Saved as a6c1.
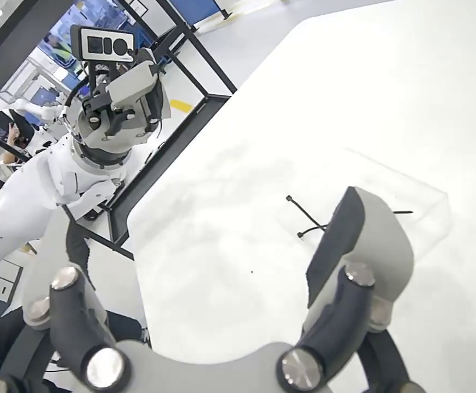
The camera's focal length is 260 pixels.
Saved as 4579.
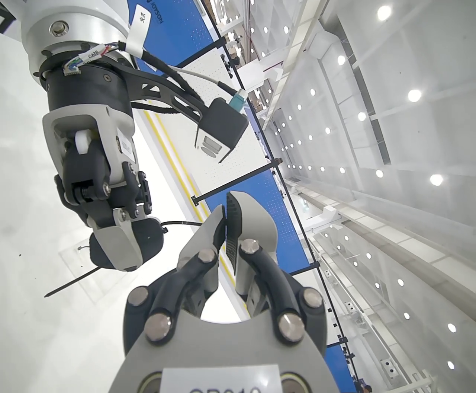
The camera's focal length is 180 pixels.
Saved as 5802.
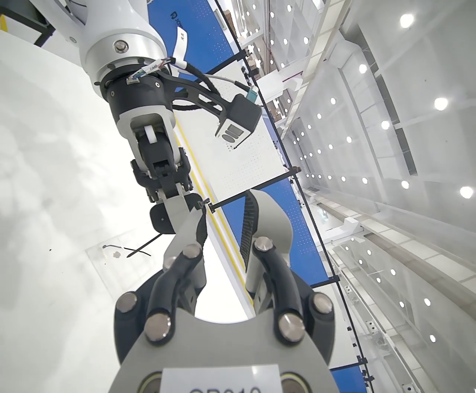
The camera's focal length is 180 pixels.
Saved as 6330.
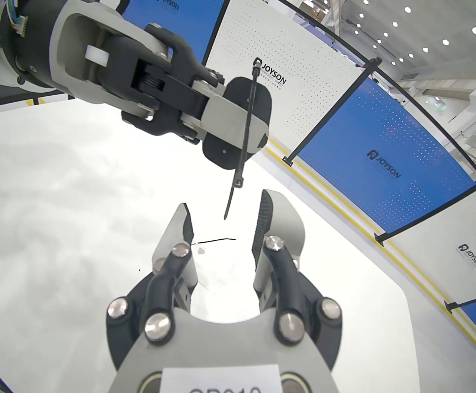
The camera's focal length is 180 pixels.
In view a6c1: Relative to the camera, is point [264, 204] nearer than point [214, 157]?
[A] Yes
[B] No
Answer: A
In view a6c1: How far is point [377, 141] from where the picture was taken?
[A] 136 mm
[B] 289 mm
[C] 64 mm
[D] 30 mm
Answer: B
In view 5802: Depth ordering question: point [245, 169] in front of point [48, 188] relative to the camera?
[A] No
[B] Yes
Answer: A
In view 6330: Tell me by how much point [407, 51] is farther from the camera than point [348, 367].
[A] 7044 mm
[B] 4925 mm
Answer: B
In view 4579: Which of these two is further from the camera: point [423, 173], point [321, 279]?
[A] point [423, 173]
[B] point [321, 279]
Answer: A
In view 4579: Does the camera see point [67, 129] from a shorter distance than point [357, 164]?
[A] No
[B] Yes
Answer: B
